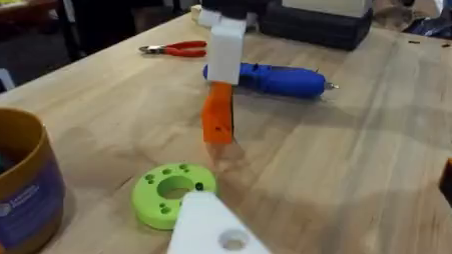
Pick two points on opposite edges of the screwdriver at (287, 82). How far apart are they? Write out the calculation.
Physical size ≈ 4.6 cm
Edges: (286, 95), (289, 67)
Size in the image = √((289 − 286)² + (95 − 67)²) = 28 px
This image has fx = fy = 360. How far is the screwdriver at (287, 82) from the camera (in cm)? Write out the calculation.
Distance from the camera = focal length × physical size ÷ size in the image = 360 × 4.6 ÷ 28 = 59.1 cm
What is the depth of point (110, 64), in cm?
68.4
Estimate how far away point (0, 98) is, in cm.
56.9
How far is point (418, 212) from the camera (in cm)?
40.2
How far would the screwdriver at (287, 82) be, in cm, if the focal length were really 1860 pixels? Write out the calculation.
Distance from the camera = focal length × physical size ÷ size in the image = 1860 × 4.6 ÷ 28 = 305.6 cm
